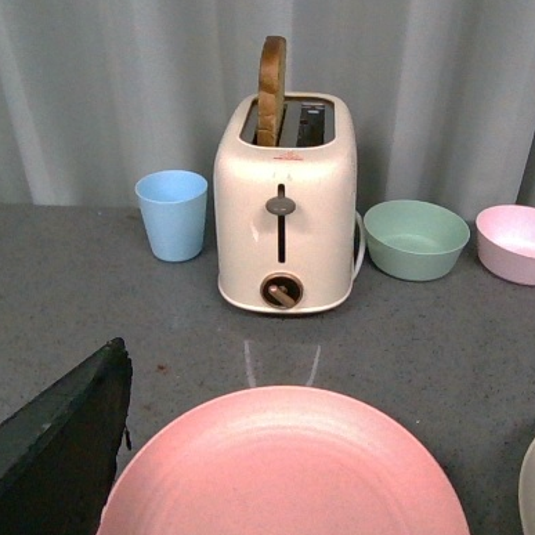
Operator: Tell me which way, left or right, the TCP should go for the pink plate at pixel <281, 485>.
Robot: left
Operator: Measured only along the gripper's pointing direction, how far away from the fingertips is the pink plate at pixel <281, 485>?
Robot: 17.5cm
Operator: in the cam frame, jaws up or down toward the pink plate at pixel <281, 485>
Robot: down
